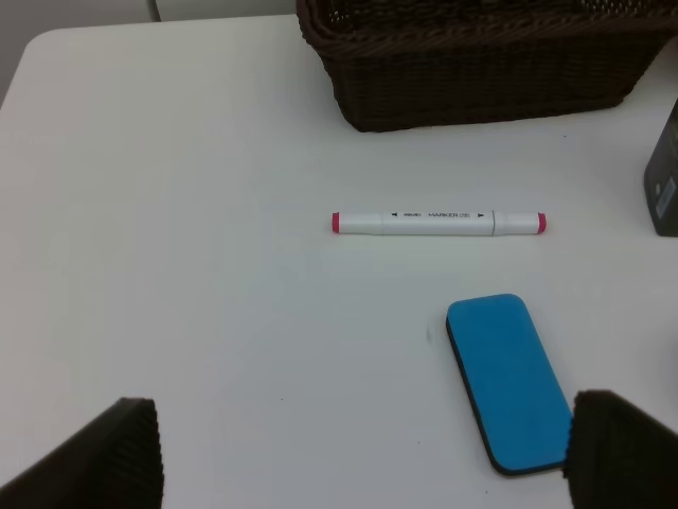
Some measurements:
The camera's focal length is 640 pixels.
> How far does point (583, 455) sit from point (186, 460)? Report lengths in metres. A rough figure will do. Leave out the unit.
0.29
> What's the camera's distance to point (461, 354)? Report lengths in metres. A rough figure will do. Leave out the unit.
0.38
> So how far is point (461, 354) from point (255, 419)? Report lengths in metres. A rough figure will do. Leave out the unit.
0.13
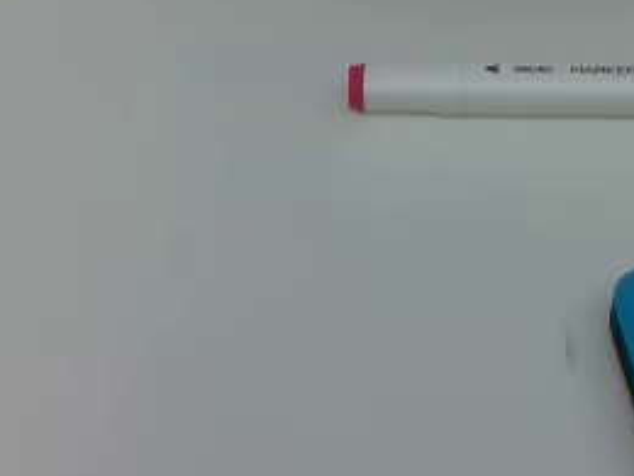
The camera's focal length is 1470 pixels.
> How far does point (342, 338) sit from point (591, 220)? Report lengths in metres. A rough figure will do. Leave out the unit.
0.08
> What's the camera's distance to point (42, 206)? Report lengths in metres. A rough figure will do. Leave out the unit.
0.45
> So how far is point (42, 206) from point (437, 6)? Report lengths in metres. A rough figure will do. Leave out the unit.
0.14
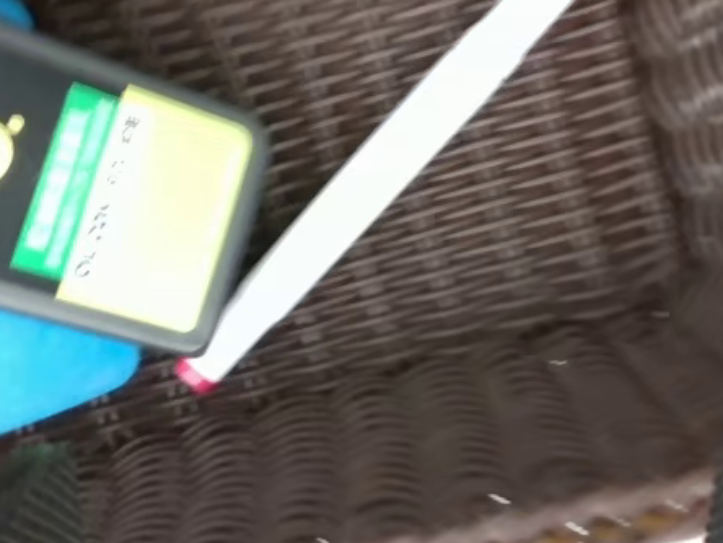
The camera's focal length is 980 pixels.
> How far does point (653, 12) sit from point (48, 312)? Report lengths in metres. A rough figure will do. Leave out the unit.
0.16
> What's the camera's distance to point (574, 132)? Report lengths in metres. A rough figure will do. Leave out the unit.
0.26
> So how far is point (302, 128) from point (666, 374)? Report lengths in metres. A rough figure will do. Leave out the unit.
0.11
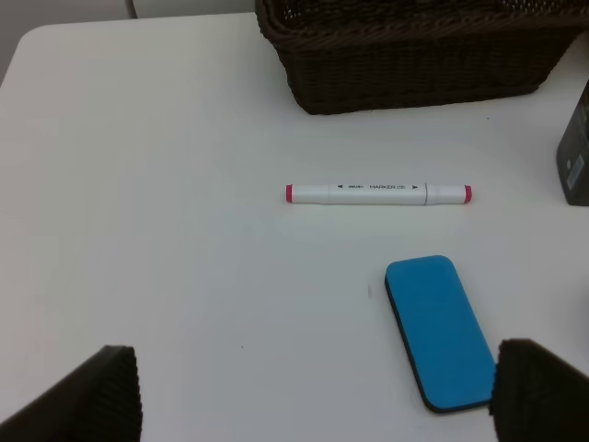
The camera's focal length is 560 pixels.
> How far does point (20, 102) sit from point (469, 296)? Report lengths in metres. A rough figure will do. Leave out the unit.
0.45
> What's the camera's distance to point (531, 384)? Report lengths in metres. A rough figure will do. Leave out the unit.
0.10
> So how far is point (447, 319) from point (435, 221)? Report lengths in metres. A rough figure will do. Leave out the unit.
0.10
